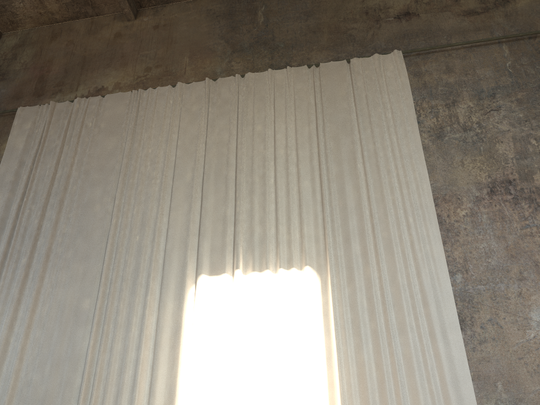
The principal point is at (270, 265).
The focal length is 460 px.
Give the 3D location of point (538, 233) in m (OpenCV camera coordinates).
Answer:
(3.79, -0.45, 6.54)

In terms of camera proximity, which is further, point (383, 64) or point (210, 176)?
point (383, 64)

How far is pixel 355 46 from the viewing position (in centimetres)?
891

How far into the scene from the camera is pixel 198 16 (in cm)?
1019

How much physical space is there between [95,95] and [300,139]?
4.67 meters

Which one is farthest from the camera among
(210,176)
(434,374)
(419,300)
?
(210,176)

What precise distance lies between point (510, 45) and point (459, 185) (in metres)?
3.24

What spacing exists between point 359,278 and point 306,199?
1.59 metres

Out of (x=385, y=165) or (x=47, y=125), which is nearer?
(x=385, y=165)

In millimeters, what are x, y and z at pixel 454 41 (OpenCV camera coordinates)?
(3390, -4116, 8525)

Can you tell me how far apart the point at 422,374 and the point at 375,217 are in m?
2.41

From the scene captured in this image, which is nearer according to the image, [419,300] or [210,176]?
[419,300]

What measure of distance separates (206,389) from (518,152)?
19.3ft

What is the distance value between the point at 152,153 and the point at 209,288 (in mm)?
2993

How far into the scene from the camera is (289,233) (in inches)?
277

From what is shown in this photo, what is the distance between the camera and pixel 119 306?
6930mm

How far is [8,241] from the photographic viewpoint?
7.88 meters

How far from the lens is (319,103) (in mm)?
8218

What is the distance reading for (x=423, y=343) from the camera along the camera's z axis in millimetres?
5940

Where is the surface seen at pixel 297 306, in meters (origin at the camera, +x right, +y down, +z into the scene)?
(0.38, 0.57, 6.48)

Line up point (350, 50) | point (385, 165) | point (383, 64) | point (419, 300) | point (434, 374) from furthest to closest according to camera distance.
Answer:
point (350, 50) > point (383, 64) > point (385, 165) > point (419, 300) > point (434, 374)

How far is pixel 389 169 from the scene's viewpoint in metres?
7.24

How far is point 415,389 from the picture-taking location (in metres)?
5.69
